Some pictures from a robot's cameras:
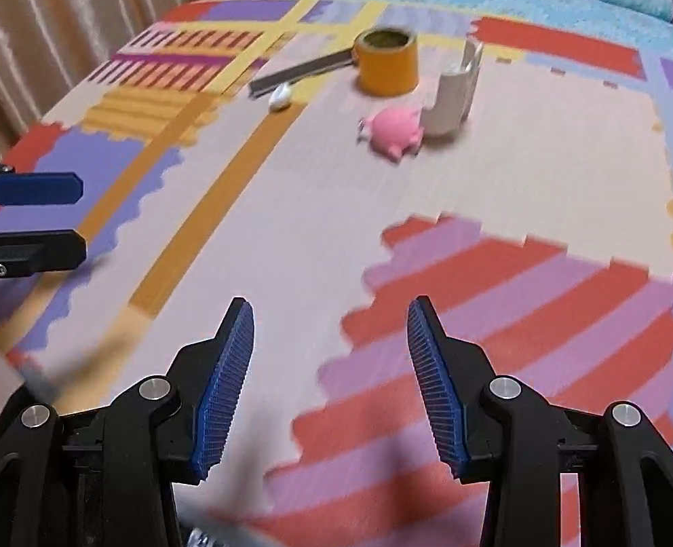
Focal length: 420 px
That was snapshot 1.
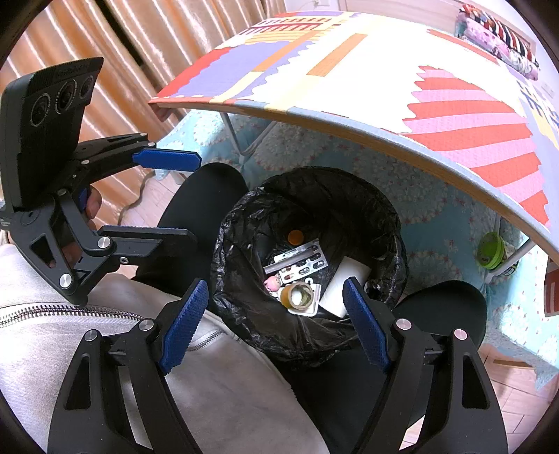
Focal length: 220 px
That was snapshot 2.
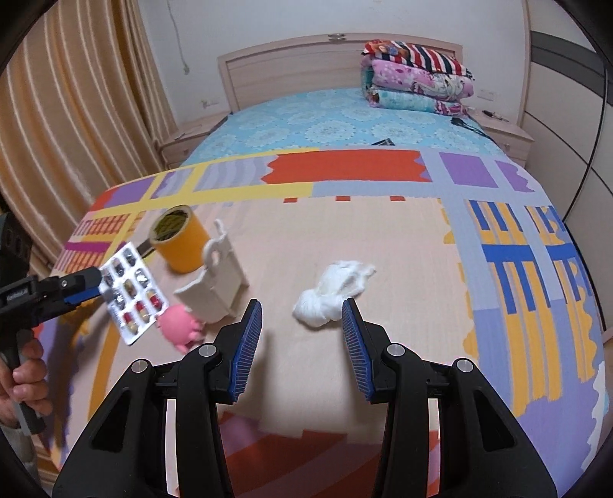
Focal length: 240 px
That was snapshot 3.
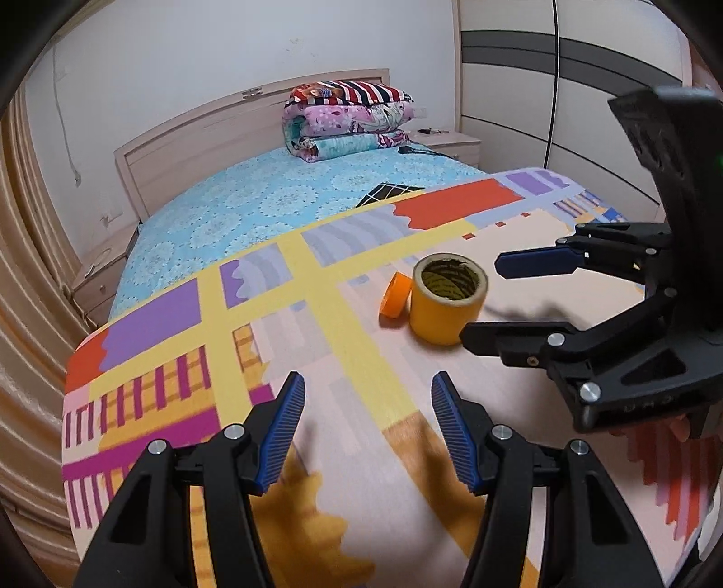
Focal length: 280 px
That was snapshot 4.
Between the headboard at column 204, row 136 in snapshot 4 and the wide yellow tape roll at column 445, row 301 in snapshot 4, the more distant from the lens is the headboard.
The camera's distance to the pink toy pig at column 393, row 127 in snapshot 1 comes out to 251 mm.
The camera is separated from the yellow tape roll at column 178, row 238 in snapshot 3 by 165 mm.
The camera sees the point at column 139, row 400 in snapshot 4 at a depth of 153 mm.
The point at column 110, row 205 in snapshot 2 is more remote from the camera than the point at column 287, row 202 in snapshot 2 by 808 mm.
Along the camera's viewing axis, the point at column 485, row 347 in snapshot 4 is 120 mm out.
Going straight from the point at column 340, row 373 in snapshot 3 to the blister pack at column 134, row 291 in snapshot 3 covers 187 mm.
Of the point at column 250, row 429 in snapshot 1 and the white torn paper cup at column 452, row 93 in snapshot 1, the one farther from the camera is the white torn paper cup at column 452, row 93 in snapshot 1.
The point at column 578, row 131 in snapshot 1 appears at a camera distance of 252 mm.
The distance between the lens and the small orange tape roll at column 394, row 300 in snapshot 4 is 177 mm.
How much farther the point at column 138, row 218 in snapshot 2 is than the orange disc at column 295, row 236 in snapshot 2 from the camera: 797 mm.
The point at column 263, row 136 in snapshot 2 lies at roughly 575 mm from the camera.
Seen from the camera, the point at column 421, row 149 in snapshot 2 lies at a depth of 129 mm.
